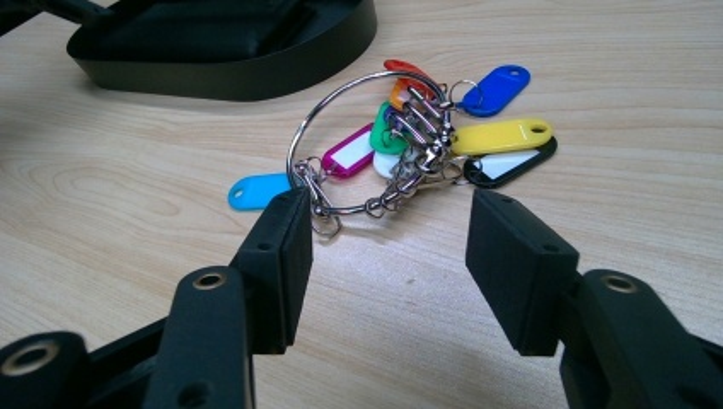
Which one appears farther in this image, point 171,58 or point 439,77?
point 171,58

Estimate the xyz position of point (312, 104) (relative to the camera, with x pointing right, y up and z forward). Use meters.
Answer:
(-0.031, 0.064, 0.238)

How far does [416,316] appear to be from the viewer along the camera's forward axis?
0.451 feet

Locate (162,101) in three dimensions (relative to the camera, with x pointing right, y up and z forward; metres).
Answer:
(-0.153, 0.080, 0.285)

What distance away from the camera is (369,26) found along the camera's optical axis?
26.3 cm

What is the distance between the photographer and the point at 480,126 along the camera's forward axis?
0.18m

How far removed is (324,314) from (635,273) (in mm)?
114

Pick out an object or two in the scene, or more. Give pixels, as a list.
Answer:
- ring [401,135]

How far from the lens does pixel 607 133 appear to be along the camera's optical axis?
0.563ft

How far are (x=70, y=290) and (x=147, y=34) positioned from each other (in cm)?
23.5

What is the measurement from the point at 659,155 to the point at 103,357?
20.2cm

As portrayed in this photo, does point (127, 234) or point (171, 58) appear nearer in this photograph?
point (127, 234)

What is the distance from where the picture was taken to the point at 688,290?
123 mm

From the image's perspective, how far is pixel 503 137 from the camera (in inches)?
6.89

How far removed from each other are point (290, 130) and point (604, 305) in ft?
0.64

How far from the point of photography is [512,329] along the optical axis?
81 mm

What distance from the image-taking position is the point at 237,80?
0.804 feet

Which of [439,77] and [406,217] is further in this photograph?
[439,77]
